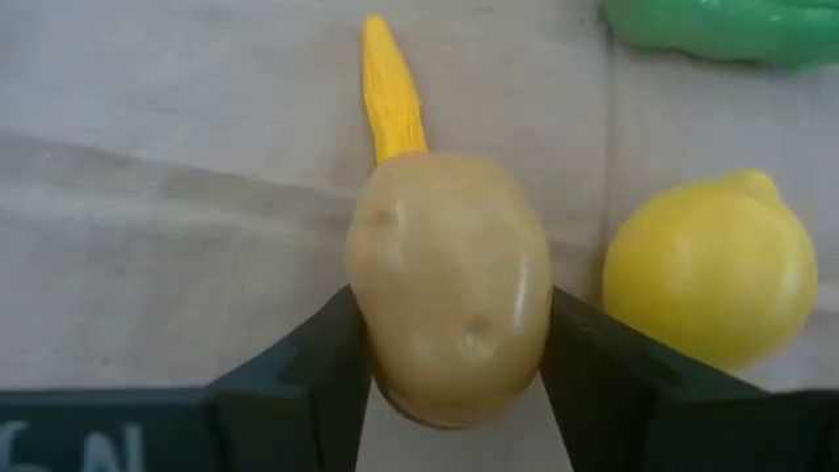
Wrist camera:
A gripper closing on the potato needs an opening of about 4.1 centimeters.
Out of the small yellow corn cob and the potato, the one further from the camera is the small yellow corn cob.
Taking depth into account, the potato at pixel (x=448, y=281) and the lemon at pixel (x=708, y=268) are 6.0 centimeters apart.
